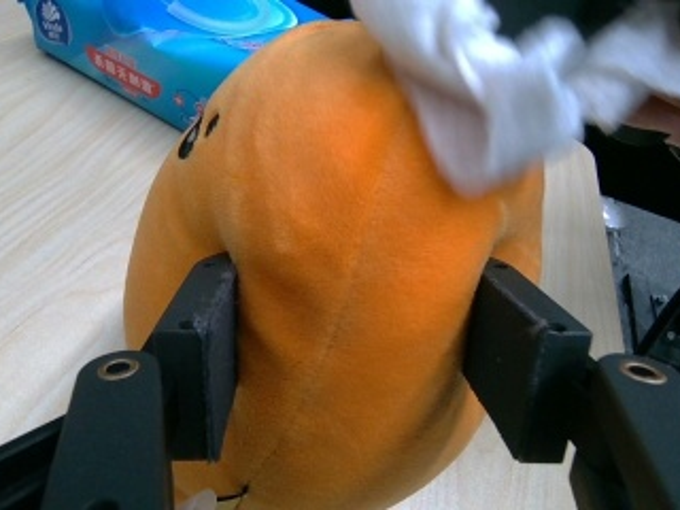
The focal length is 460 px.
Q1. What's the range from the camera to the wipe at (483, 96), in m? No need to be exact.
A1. About 0.07 m.

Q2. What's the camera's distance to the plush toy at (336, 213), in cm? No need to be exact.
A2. That's 8 cm.

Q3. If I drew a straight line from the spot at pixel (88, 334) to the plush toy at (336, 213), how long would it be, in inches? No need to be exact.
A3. approx 6 in

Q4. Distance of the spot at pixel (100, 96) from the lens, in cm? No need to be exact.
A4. 29 cm from the camera.

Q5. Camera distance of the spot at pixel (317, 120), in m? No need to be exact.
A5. It's about 0.08 m away.

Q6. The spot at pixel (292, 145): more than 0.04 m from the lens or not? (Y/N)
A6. Y

